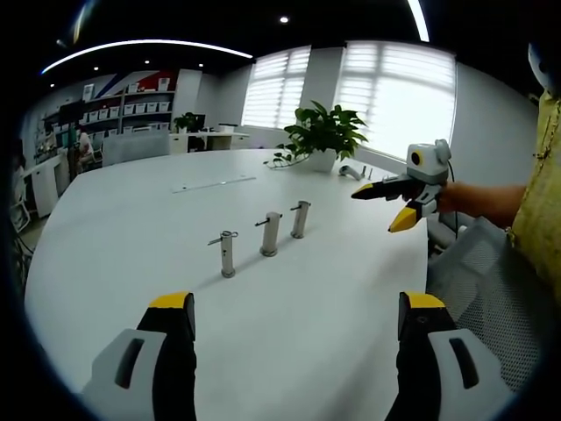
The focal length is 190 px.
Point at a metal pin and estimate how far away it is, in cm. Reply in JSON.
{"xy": [302, 206], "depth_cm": 30.7}
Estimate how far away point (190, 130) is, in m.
2.79
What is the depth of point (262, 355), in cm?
13.2
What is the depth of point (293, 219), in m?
0.39
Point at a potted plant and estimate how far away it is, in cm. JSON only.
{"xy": [324, 136], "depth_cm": 78.7}
